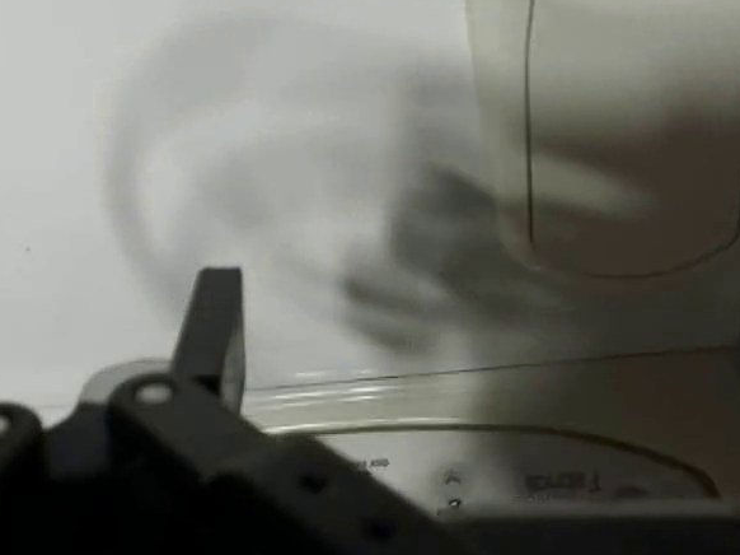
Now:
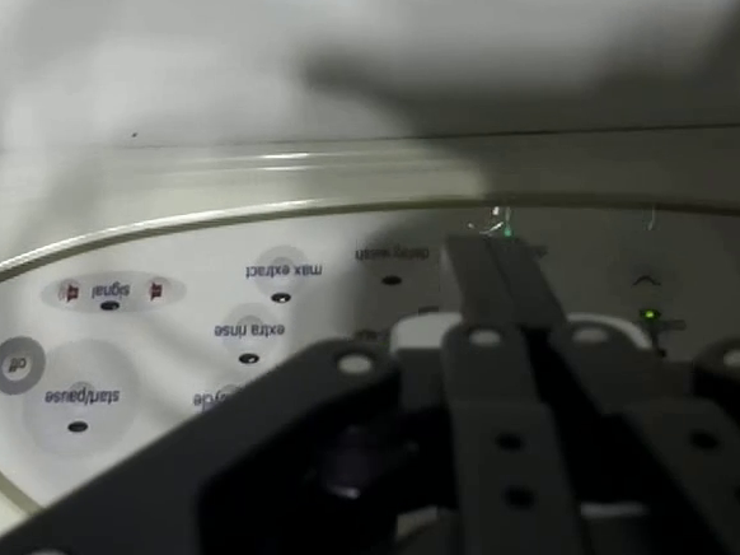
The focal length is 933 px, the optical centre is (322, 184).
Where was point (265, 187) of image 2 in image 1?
hidden
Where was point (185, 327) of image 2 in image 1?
hidden
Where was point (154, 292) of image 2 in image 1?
hidden
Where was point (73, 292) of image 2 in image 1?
hidden
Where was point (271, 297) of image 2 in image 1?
hidden
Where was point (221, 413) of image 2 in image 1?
on the gripper
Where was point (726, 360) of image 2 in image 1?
on the gripper
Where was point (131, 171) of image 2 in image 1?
hidden
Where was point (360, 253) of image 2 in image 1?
hidden
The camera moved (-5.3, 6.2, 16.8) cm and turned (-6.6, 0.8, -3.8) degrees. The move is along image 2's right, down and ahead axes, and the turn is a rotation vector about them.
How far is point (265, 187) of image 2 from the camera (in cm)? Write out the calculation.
Same point in image 1: hidden, so can't triangulate
Depth: about 31.8 cm
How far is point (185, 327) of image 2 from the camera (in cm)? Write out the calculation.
Same point in image 1: hidden, so can't triangulate
Depth: about 29.7 cm
